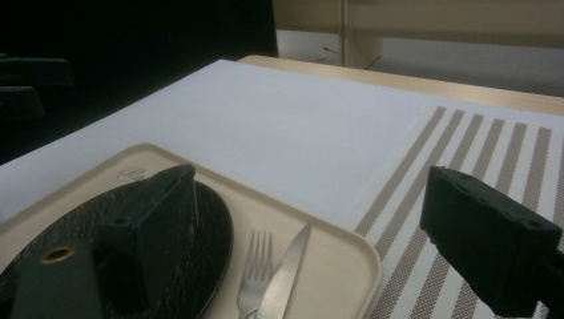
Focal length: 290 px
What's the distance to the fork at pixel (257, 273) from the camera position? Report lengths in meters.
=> About 0.243 m from the camera.
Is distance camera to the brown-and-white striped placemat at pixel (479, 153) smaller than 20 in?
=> Yes.
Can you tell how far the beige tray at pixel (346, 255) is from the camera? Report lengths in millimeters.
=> That's 244 mm.
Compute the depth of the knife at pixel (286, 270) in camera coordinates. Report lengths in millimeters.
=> Depth: 239 mm.
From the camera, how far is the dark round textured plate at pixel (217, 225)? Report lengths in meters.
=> Its depth is about 0.265 m.
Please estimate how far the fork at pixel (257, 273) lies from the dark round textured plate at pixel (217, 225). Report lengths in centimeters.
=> I get 5.7 cm.
